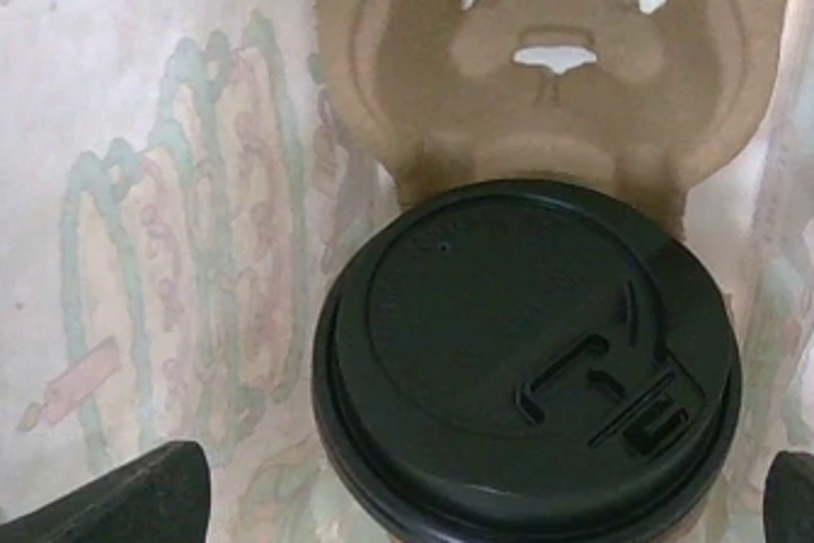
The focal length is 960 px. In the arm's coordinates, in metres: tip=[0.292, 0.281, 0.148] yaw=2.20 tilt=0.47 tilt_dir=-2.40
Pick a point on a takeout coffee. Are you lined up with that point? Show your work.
Takeout coffee: at (526, 372)
Spot straight below the gripper: (493, 392)
Gap right in the picture ≈ 0.005 m
Gap up in the picture ≈ 0.002 m
Picture right, in the arm's axes = (cos(yaw), sin(yaw)) = (cos(2.20), sin(2.20)) = (-0.589, 0.808)
Picture up, in the arm's axes = (-sin(yaw), cos(yaw)) = (-0.808, -0.589)
Move = gap right · picture right + gap up · picture up = 0.005 · (-0.589, 0.808) + 0.002 · (-0.808, -0.589) = (-0.005, 0.003) m
Target = tip + move = (0.292, 0.281) + (-0.005, 0.003) = (0.287, 0.284) m
Distance to move = √((-0.005)² + 0.003²) = 0.006 m
Lined up (within 0.02 m)? 0.006 < 0.02, so yes
